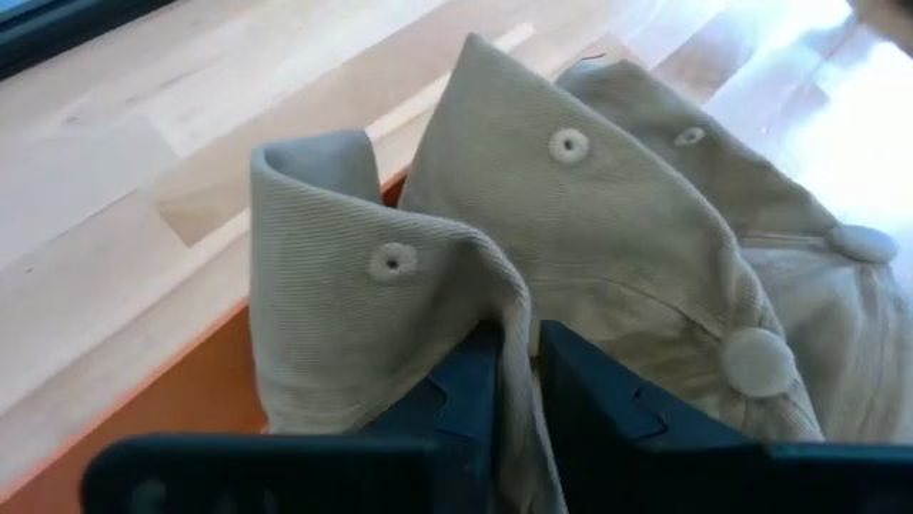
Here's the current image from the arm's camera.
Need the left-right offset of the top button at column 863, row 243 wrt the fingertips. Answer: Just about 0.109 metres right.
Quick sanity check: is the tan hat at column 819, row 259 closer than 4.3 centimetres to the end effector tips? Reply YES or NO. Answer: NO
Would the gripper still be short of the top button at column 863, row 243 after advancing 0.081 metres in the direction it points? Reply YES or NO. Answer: NO
